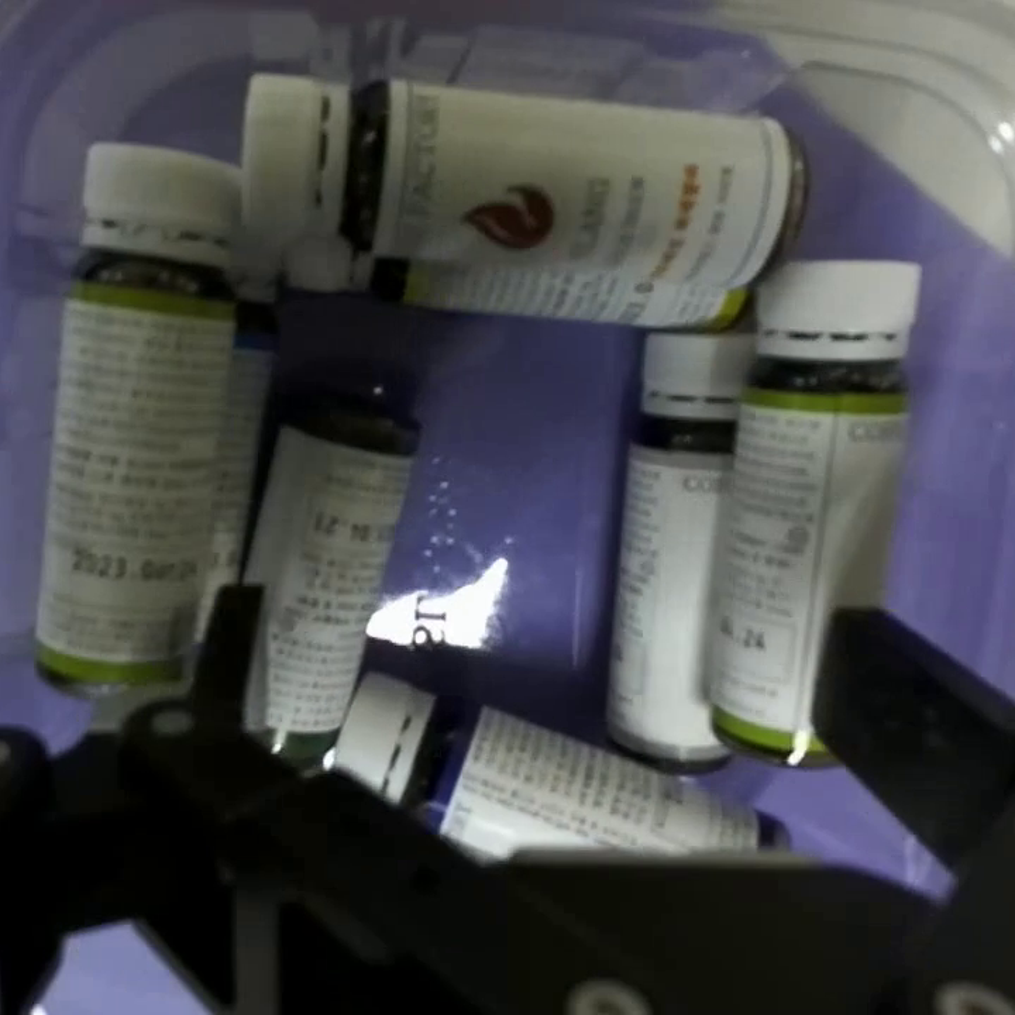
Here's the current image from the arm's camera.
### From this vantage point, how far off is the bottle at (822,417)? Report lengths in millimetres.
156 mm

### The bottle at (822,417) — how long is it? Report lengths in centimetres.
7.7 cm

